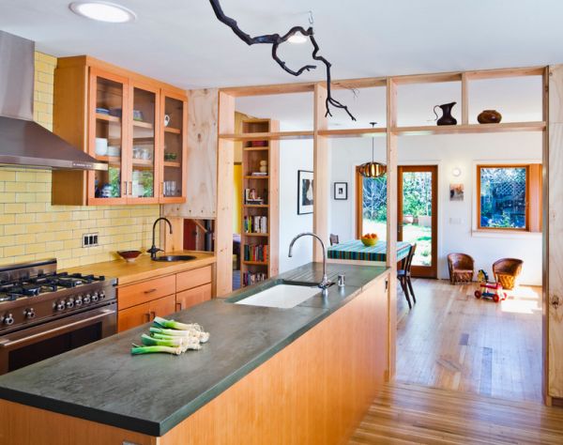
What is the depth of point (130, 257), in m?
4.22
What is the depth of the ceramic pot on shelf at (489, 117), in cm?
389.5
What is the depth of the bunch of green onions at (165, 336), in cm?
187.9
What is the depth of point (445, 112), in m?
4.09
